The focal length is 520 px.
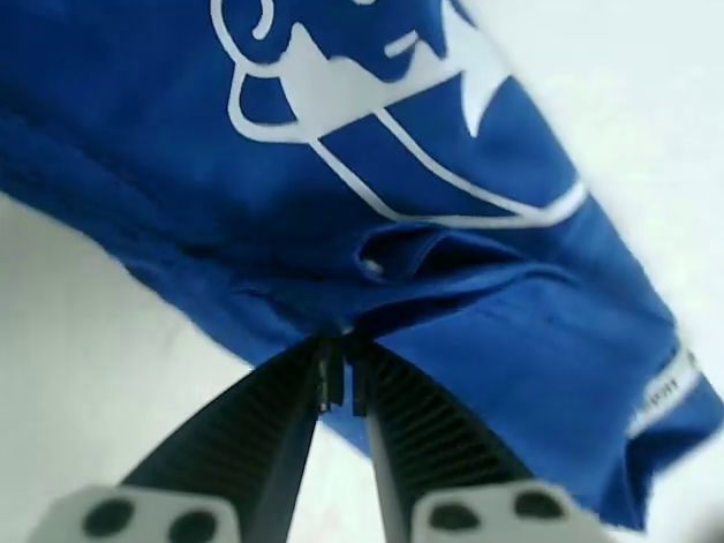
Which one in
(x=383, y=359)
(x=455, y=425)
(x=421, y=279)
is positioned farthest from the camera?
(x=421, y=279)

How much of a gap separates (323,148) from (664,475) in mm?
173

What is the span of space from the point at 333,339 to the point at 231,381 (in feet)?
0.212

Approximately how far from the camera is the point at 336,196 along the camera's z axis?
0.158 metres

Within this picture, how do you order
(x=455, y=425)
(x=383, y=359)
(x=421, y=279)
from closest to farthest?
(x=455, y=425)
(x=383, y=359)
(x=421, y=279)

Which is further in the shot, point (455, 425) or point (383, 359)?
point (383, 359)

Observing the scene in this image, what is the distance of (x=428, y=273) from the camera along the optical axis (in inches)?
5.92

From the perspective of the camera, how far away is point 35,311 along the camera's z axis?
170 millimetres

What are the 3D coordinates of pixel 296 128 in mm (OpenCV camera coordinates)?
(-19, -42, 153)

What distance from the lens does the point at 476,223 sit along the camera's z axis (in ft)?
0.514

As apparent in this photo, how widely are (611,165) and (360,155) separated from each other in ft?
0.259

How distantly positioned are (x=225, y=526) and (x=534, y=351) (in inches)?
4.37

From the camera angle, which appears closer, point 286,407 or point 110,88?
point 286,407

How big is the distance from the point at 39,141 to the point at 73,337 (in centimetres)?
6.3

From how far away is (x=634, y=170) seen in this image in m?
0.163

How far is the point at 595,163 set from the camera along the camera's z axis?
162 millimetres

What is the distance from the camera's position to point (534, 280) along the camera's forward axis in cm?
15.0

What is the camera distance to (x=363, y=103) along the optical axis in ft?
0.496

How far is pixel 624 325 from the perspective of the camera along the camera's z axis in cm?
15.4

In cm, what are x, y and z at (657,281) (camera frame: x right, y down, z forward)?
(9.9, 0.3, 17.2)

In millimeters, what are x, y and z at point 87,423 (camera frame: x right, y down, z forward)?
(-95, 52, 181)

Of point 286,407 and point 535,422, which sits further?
point 535,422
